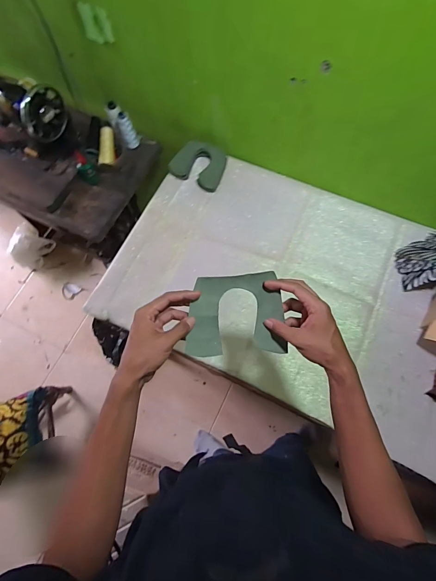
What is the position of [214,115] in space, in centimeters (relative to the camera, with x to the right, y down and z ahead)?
(-1.1, -49.8, 90.6)

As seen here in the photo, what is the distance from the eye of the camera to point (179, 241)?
0.91 meters

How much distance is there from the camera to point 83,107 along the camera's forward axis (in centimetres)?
106.5

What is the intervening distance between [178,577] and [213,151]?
95.0 centimetres

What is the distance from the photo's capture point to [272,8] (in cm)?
59.3

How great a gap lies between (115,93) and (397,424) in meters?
1.22

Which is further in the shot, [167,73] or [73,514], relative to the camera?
[167,73]

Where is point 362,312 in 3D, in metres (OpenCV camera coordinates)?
(0.371, 0.058, 0.820)

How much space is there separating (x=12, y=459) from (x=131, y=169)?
1050 mm

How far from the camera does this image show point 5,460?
3.541 feet

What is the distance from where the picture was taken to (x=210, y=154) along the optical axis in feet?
3.14

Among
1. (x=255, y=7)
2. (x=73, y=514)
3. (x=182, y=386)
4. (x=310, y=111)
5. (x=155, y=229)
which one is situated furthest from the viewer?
(x=182, y=386)

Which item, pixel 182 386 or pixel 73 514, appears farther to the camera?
pixel 182 386

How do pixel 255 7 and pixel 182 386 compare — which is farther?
pixel 182 386

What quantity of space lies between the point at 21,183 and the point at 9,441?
0.85 m

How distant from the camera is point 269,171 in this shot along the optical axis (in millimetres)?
987

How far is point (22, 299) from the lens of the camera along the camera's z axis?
66.83 inches

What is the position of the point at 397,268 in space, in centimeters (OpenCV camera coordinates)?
(47.5, -5.9, 84.2)

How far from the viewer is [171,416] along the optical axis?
1459mm

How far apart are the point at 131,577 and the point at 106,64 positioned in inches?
44.80

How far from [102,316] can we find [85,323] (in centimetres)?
82.1

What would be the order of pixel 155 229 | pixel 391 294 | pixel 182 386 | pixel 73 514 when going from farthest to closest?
pixel 182 386
pixel 155 229
pixel 391 294
pixel 73 514

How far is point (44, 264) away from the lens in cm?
174.5
